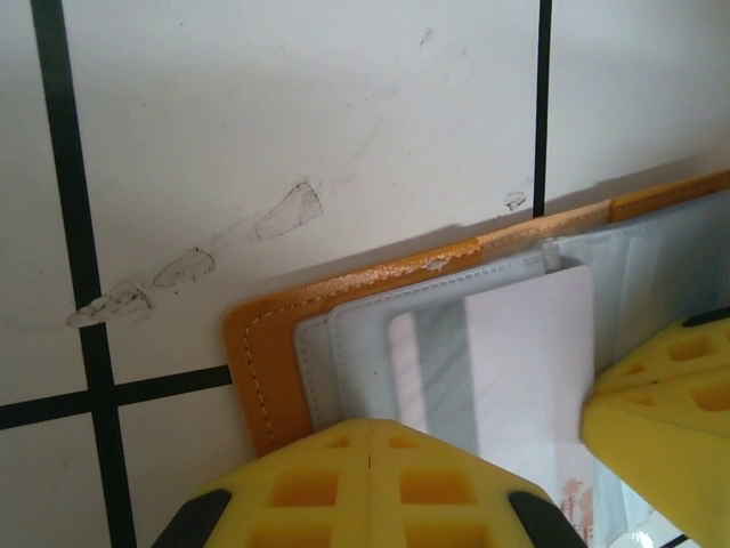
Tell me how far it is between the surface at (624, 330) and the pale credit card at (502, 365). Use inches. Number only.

1.8

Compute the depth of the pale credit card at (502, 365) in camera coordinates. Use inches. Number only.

4.1

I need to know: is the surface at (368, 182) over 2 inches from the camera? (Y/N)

Y.

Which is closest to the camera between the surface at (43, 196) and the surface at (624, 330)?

surface at (43, 196)

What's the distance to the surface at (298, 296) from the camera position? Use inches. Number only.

3.4

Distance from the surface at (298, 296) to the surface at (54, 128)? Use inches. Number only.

1.8

